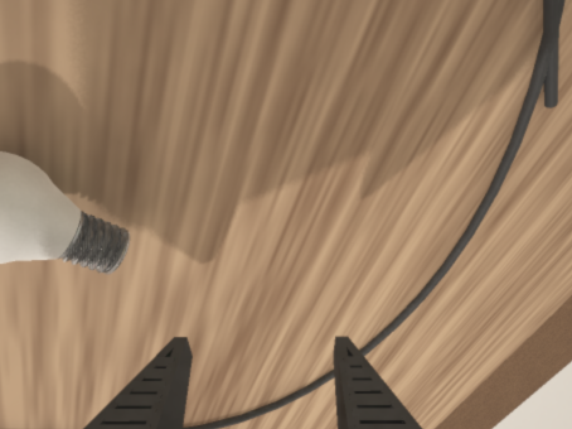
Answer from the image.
How far into the scene is the bulb at x=33, y=218, counting from the camera?
The depth is 88 millimeters.
Kindly provide the distance between the bulb at x=33, y=218 and point x=120, y=231.
roughly 23 millimeters
Depth-wise, how much farther is point x=449, y=303 than point x=64, y=293?
Around 93 millimeters deeper.
What is the Euclidean distance between point x=280, y=97 and point x=415, y=90?
Close to 45 millimeters.
Distance of point x=120, y=231 from the lens?
Estimated at 109 millimeters.
What's the camera's distance to point x=280, y=97?
Its depth is about 114 millimeters.
